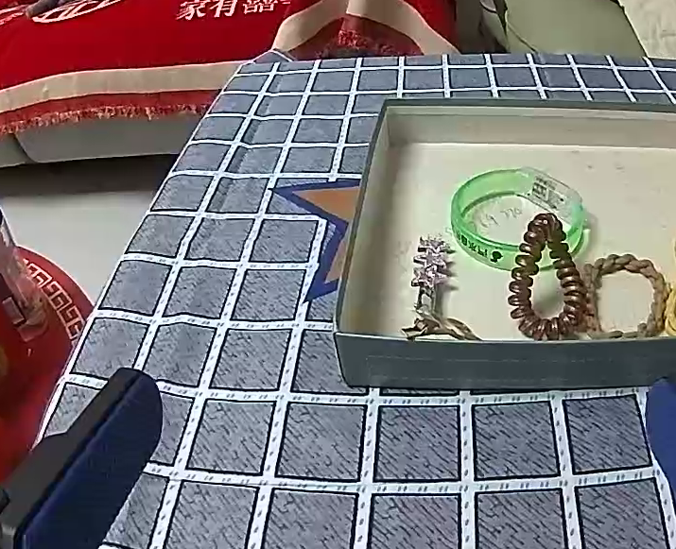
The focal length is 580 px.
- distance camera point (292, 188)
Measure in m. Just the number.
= 0.375
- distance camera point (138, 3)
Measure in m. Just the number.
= 1.083
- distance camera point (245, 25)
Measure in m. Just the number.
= 1.010
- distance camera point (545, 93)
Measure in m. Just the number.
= 0.443
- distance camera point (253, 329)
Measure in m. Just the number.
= 0.290
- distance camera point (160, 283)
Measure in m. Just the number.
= 0.320
